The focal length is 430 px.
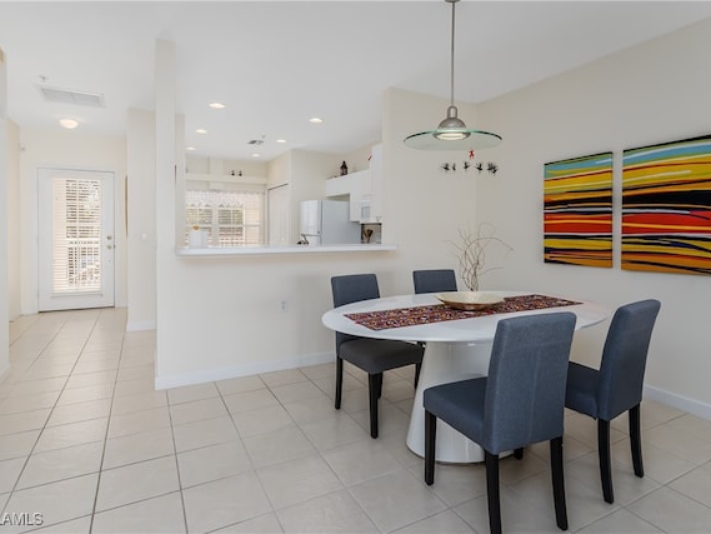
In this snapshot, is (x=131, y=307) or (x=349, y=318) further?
(x=131, y=307)

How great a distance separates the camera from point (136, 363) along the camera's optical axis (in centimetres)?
379

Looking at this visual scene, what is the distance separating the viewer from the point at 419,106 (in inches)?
160

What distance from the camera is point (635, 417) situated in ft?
6.68

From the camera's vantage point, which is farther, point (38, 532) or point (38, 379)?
point (38, 379)

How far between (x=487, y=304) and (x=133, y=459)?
6.80 feet

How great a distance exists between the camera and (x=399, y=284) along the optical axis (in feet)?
13.6

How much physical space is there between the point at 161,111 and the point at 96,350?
2.49 meters

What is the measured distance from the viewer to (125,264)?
6.34 meters

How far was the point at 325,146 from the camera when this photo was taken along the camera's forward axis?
263 inches

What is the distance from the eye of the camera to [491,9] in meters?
2.62

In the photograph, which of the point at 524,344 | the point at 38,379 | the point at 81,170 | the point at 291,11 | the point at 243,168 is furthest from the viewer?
the point at 243,168

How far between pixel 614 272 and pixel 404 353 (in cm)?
187

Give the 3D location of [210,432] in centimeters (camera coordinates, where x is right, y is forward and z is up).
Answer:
(-85, 251, -97)

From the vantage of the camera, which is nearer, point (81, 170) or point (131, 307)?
point (131, 307)

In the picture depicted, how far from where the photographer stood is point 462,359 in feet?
7.40

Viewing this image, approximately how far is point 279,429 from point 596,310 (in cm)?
200

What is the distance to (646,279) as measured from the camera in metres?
3.03

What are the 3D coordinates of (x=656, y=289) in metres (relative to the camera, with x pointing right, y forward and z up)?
(2.10, 2.97, -0.16)

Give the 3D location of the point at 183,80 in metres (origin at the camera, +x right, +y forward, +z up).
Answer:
(-1.55, 3.82, 1.67)

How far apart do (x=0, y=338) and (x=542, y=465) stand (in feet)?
12.5

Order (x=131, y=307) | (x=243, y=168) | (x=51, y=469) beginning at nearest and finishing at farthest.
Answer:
(x=51, y=469)
(x=131, y=307)
(x=243, y=168)

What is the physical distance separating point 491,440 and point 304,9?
261 cm
